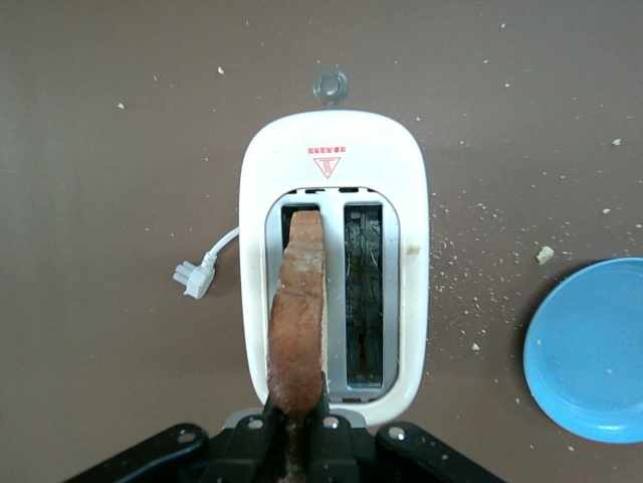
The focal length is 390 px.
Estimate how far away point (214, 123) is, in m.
0.408
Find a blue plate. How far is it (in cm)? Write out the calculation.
Position in the image: (584, 344)
Opposite edges: (583, 269), (583, 436)
Apparent size = 436 − 269 = 167 px
True size ≈ 17.9 cm
Distance from the camera = focal length × true size / apparent size = 390 × 17.9 / 167 = 41.8 cm
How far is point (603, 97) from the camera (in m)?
0.385
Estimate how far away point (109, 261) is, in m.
0.437
